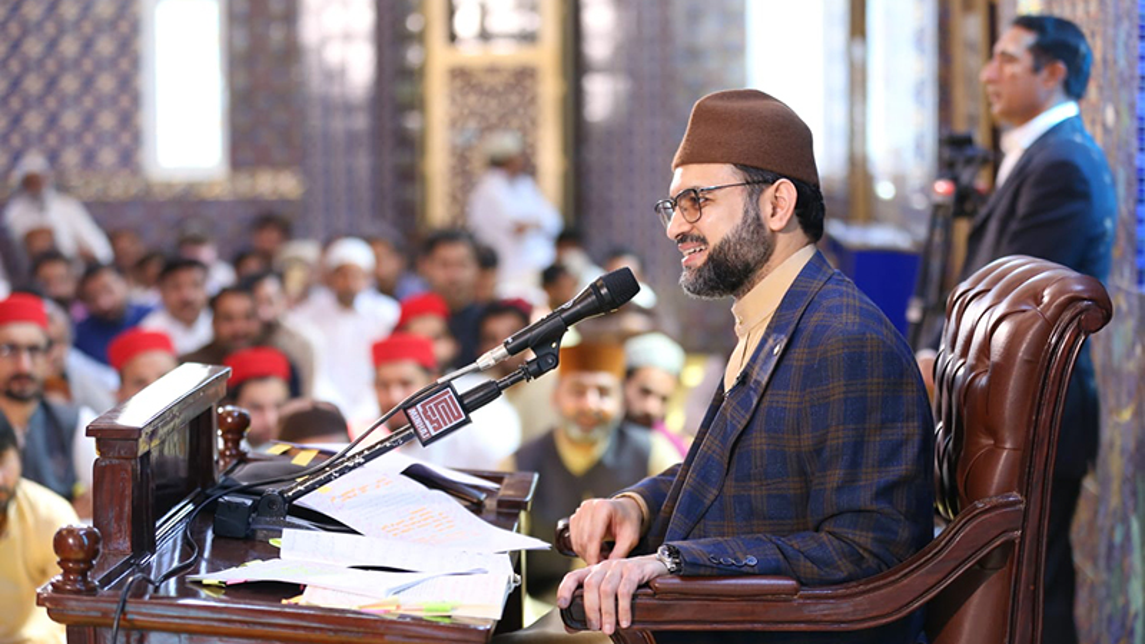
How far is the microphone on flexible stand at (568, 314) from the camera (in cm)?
353.1
